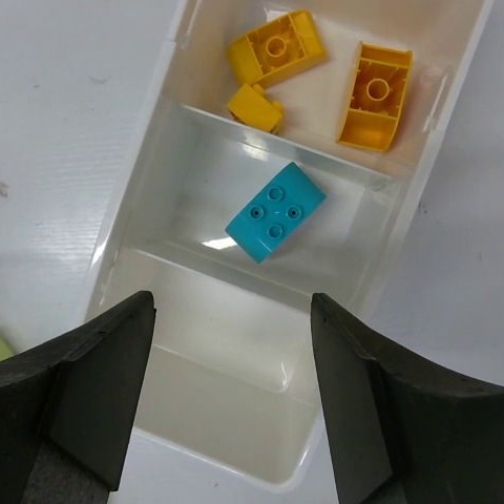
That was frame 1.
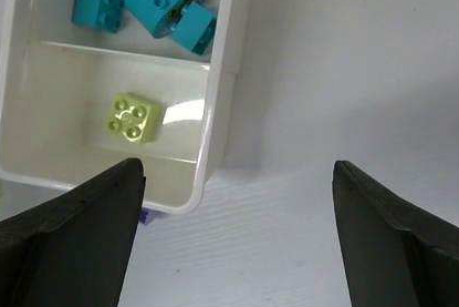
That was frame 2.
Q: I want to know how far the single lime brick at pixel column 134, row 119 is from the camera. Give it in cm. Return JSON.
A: {"result_cm": 33.5}
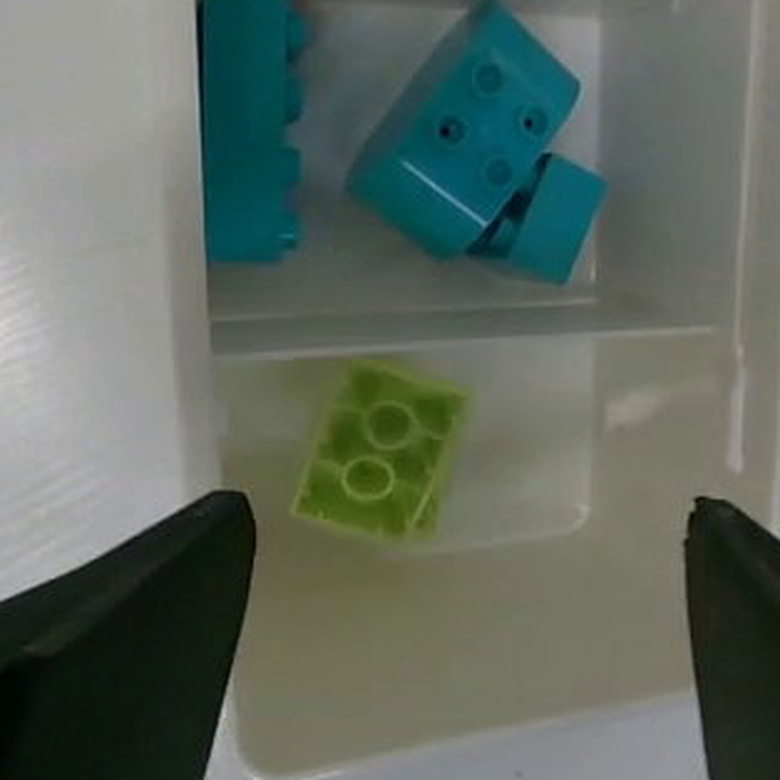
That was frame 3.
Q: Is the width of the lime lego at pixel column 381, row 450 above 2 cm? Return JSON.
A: {"result": true}
